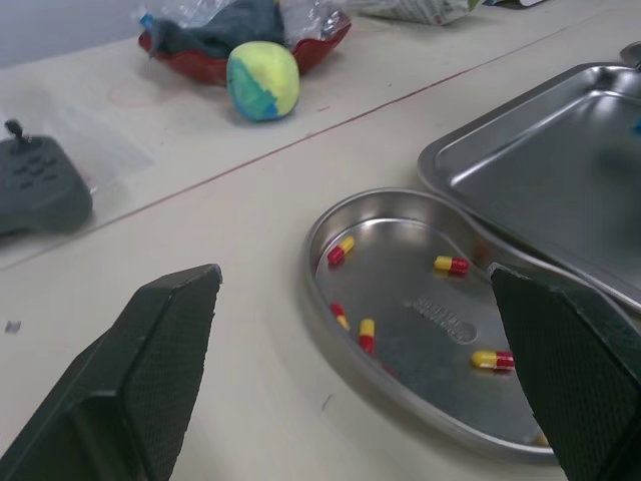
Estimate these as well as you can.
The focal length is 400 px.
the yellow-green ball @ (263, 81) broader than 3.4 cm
Yes
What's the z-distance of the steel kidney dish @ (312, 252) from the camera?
About 22.5 cm
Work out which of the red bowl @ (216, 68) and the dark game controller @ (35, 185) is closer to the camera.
The dark game controller
